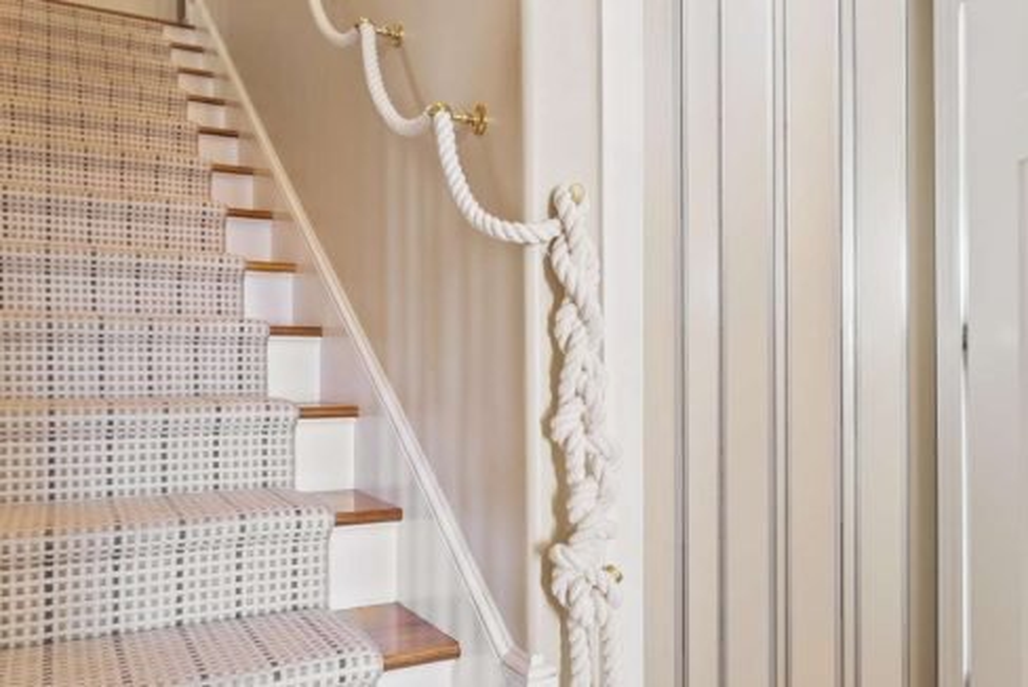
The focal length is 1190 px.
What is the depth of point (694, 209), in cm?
209.9
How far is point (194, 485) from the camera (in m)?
2.448
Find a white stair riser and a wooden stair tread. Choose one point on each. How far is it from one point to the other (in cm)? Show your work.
White stair riser: at (363, 565), depth ≈ 234.7 cm
Wooden stair tread: at (403, 635), depth ≈ 216.5 cm
Offset across the image ≈ 13.4 cm
Depth offset = 234.7 − 216.5 = 18.2 cm
Straight-line distance = √(offset across the image² + depth offset²) = √(13.4² + 18.2²) = 22.6 cm
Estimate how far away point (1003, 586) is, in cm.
216.8
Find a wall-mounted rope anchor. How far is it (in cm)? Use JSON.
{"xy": [464, 116], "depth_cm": 206.9}
